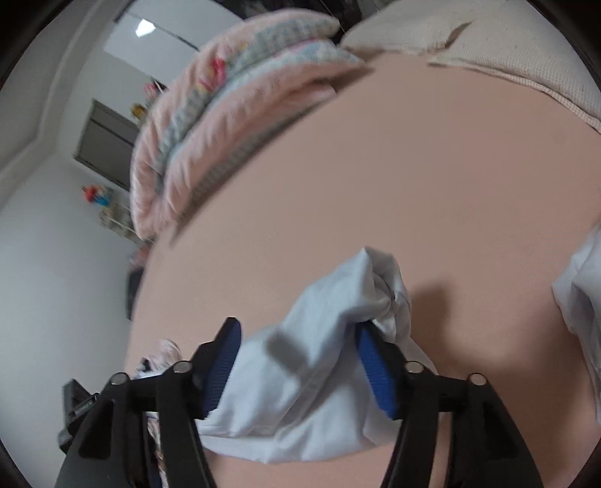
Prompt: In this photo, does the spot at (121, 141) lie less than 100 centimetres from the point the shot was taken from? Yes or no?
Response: No.

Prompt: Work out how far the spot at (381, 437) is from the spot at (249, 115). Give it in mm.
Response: Roughly 607 millimetres.

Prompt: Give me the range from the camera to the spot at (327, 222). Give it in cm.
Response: Roughly 27.2 centimetres.

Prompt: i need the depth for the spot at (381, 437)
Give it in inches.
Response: Roughly 4.1 inches.

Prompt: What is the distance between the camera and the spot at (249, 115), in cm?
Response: Roughly 46.6 centimetres.

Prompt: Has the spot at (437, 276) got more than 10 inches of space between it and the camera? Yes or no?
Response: No.

